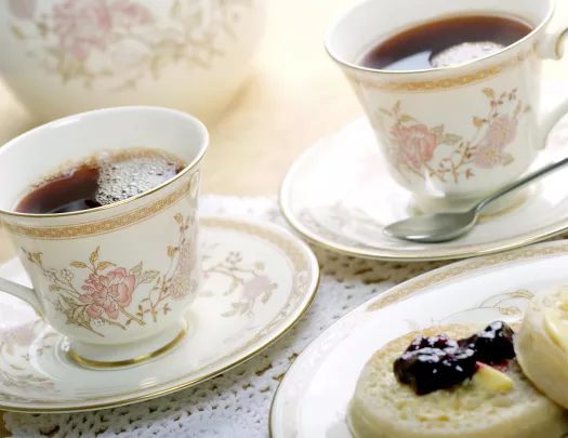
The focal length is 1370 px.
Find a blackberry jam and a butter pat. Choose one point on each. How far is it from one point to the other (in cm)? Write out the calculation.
Blackberry jam: pixel (452, 358), depth: about 55.4 cm
Butter pat: pixel (491, 380), depth: about 54.8 cm
Offset in the image plane: about 1.7 cm
Depth offset = 55.4 - 54.8 = 0.6 cm
Distance = sqrt(offset in the image plane^2 + depth offset^2) = sqrt(1.7^2 + 0.6^2) = 1.8 cm
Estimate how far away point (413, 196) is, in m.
0.75
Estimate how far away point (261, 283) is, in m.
0.70
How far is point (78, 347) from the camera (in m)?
0.67
